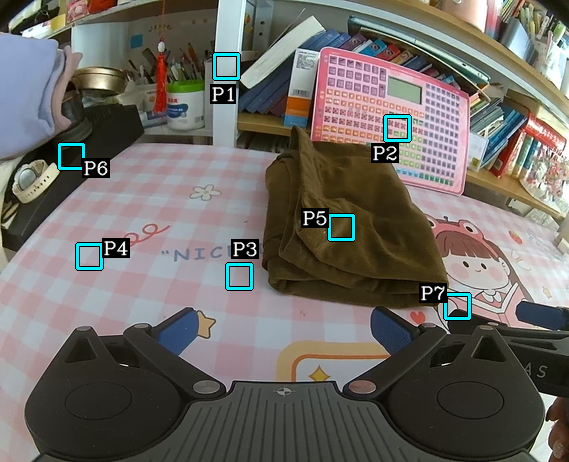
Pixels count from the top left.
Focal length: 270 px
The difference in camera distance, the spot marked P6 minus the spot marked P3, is 0.060 meters.
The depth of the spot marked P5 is 0.226 meters.
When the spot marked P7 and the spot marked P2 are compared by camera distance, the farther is the spot marked P2.
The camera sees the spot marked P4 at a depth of 0.220 meters.
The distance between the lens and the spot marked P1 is 0.347 meters.
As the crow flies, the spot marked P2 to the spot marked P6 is 0.531 meters.
